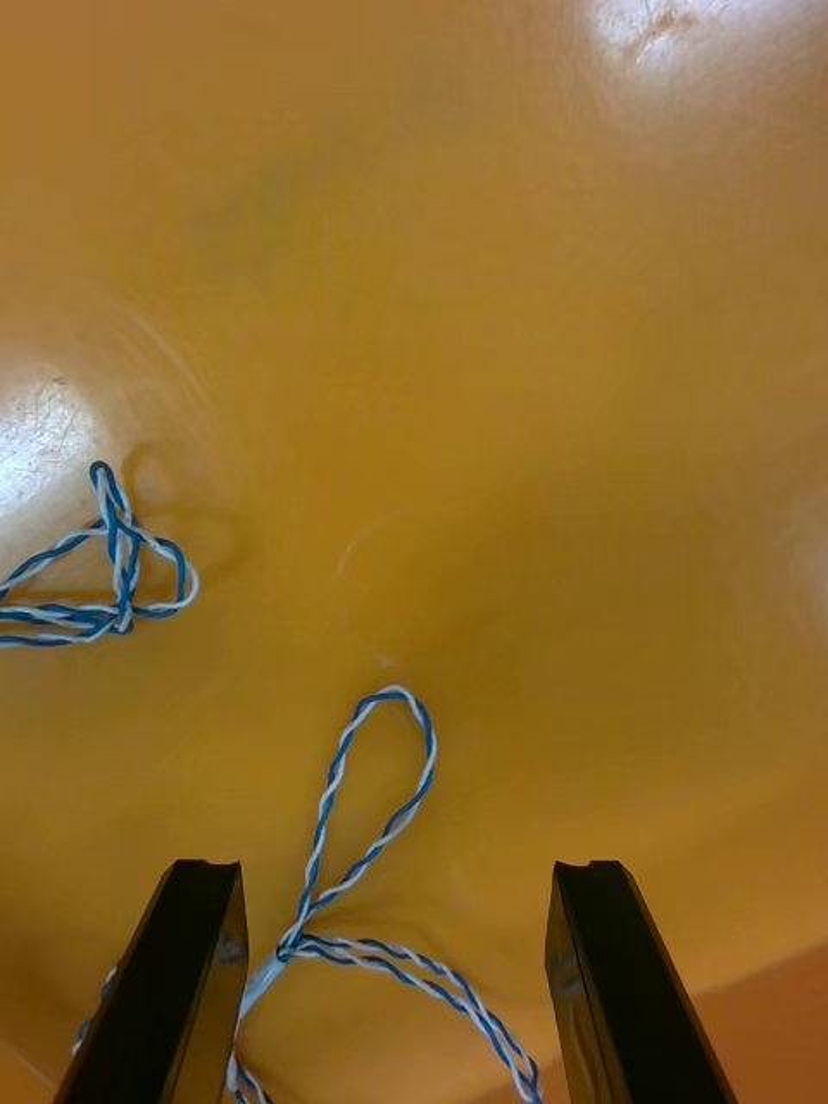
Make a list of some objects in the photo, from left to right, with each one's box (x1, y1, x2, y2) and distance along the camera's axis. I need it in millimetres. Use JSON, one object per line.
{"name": "blue white twisted wire", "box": [0, 461, 200, 649], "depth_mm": 126}
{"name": "blue white twisted wire", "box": [228, 685, 542, 1104], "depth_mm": 163}

